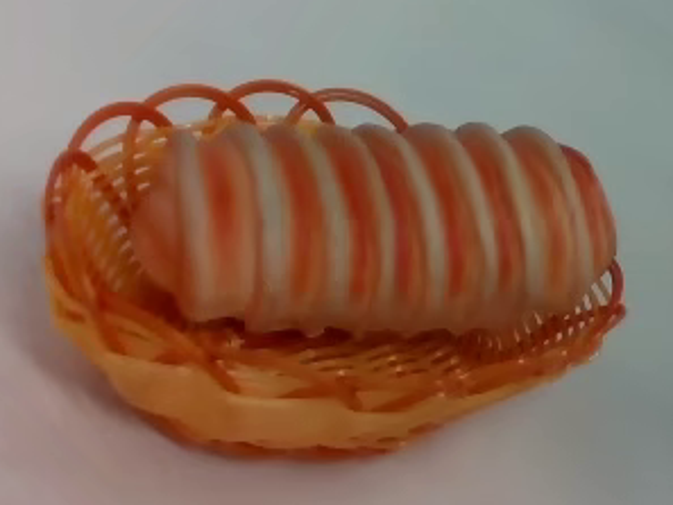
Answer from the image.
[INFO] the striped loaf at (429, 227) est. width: 0.058m
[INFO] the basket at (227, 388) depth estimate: 0.316m
